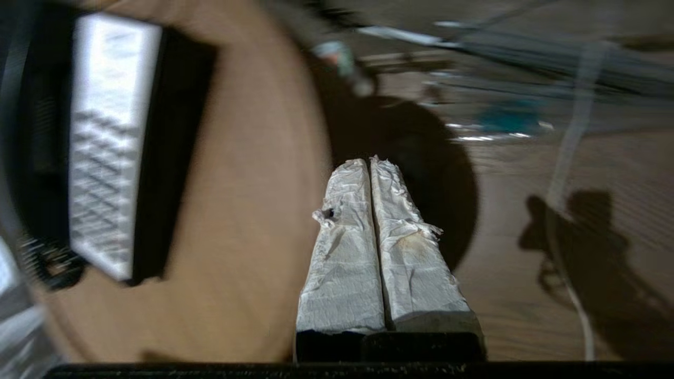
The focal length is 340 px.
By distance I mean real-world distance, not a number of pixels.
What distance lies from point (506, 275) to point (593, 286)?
15.7 centimetres

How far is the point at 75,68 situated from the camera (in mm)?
261

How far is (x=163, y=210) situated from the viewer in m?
0.277

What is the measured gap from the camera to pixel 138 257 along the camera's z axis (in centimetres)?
27.1

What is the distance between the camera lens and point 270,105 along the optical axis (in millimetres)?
248

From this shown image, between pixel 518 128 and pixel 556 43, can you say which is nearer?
pixel 556 43

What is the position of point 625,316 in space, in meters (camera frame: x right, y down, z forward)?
(0.560, 0.246, 0.650)

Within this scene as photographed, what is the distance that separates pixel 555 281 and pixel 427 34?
558 mm

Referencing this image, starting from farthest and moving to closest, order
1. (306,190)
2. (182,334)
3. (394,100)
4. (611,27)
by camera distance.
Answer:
(394,100)
(611,27)
(182,334)
(306,190)

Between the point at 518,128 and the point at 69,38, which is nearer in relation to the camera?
the point at 69,38

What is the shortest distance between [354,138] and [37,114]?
0.248 metres

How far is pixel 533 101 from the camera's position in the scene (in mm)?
568

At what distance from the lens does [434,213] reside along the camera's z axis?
787 millimetres

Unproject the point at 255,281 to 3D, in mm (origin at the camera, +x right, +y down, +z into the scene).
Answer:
(-64, 69, 255)

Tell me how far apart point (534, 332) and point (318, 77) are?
30.58 inches

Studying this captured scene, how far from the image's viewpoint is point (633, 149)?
0.619 metres

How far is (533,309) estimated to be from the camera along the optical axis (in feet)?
2.402

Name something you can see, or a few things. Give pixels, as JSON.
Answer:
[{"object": "floor cables", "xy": [568, 158]}]
